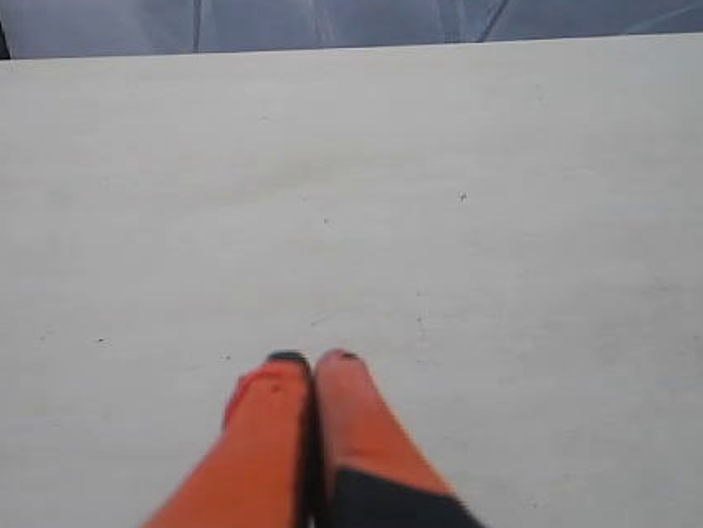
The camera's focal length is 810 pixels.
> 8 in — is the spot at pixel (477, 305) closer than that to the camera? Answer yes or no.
no
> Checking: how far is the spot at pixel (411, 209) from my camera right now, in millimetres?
The spot at pixel (411, 209) sits about 481 mm away.
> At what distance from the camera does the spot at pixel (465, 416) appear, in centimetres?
The depth is 35.5 cm.
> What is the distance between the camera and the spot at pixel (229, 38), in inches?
Approximately 31.8 in.
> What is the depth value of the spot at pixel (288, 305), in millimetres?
Looks like 414 mm.
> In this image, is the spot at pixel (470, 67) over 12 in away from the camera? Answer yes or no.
yes
